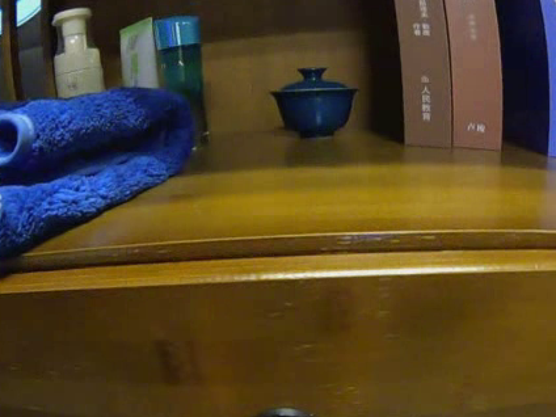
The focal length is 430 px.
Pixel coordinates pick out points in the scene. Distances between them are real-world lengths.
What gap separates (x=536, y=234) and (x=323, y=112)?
0.248m

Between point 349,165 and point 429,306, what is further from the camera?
point 349,165

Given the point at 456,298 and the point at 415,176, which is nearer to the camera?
the point at 456,298

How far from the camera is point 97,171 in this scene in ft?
0.597

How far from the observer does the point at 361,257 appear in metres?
0.116

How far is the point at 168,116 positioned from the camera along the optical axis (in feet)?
0.790

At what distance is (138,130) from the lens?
0.696ft

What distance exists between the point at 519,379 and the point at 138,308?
4.89 inches

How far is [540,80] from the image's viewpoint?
0.268 metres

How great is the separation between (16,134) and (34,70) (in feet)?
1.061

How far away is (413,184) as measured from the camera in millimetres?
179

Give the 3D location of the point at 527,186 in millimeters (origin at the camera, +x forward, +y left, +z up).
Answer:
(173, -112, 18)

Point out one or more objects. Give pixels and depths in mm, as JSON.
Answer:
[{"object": "folded blue towel", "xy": [4, 171], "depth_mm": 141}, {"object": "drawer", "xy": [287, 341], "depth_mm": 113}, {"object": "lidded cup", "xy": [315, 102], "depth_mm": 334}]

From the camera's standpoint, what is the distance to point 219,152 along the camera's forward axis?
0.319 meters

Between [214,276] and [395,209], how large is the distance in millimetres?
67

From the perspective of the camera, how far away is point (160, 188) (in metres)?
0.211

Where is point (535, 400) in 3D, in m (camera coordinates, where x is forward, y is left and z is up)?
(0.116, -0.092, -0.071)

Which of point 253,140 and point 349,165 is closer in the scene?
point 349,165
